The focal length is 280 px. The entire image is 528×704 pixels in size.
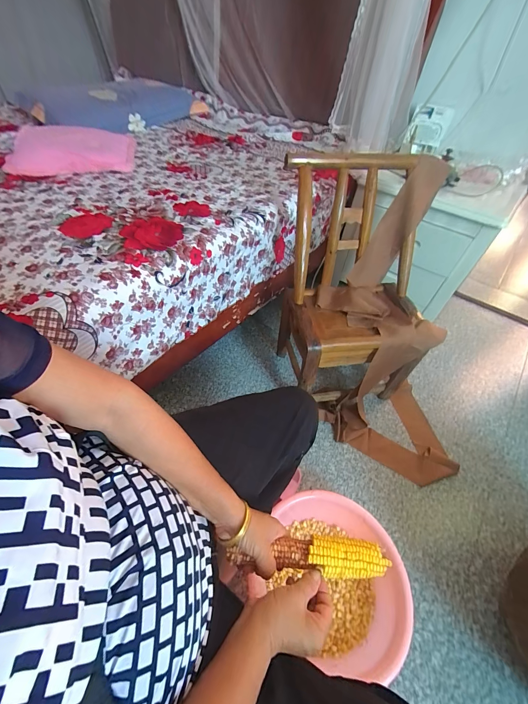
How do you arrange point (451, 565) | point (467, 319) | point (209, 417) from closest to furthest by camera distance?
point (209, 417) → point (451, 565) → point (467, 319)

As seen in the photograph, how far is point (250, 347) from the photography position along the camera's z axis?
107.5cm

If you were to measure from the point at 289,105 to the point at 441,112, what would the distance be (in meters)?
0.608

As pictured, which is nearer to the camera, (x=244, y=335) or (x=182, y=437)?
(x=182, y=437)

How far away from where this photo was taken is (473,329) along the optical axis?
4.154 feet

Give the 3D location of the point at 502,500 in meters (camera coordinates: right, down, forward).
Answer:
(0.643, 0.404, 0.798)

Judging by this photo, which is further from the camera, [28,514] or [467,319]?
[467,319]

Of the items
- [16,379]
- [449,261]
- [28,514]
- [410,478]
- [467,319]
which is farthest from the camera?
[467,319]

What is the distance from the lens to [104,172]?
86.7 centimetres

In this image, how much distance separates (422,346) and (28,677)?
2.781 ft

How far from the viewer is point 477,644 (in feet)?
1.951

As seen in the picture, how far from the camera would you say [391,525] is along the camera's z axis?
729 mm

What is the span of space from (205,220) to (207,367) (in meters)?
0.495

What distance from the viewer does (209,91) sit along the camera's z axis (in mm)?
1332

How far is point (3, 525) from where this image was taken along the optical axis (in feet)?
0.480

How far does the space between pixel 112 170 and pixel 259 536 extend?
1075 mm

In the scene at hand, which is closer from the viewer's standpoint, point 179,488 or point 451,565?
point 179,488

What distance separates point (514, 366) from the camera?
3.713ft

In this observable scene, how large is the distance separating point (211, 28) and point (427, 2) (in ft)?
2.574

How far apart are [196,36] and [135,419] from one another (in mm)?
1678

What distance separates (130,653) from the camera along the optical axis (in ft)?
0.720

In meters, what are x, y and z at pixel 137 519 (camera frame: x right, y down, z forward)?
(-0.127, 0.167, 0.272)

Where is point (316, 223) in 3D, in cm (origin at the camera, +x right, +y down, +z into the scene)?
(18.1, -44.6, 99.8)
